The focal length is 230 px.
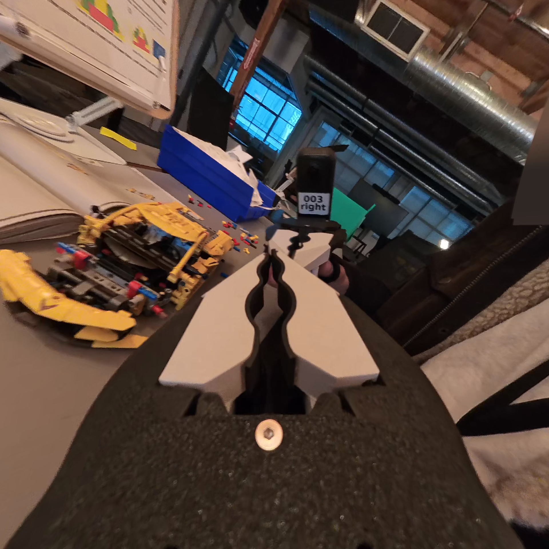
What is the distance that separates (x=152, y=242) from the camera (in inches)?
10.75

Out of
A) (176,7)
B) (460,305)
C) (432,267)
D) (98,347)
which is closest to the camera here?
(98,347)

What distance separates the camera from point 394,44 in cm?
264.7

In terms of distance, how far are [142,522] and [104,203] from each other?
12.27 inches

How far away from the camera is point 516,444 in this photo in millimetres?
170

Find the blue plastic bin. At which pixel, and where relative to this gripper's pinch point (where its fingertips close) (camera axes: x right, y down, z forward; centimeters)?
(208, 184), offset (-16.9, -21.5, 43.3)

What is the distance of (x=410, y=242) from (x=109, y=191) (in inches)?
58.38

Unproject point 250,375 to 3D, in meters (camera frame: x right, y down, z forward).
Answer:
(-0.008, 0.031, 0.071)

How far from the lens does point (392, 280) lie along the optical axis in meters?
1.212

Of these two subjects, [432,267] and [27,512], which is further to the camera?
[432,267]

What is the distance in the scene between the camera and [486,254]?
0.868 ft

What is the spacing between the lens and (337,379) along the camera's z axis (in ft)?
0.212

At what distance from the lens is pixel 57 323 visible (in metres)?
0.167

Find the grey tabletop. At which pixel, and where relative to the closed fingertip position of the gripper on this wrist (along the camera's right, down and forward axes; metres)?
[44,401], offset (-0.134, 0.088, -0.018)

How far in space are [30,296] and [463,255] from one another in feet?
1.394

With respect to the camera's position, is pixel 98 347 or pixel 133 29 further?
pixel 133 29

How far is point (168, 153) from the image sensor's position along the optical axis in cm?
59.0

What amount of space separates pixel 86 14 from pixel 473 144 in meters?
5.792

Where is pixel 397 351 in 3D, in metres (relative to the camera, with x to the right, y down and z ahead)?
(0.039, 0.024, 0.073)
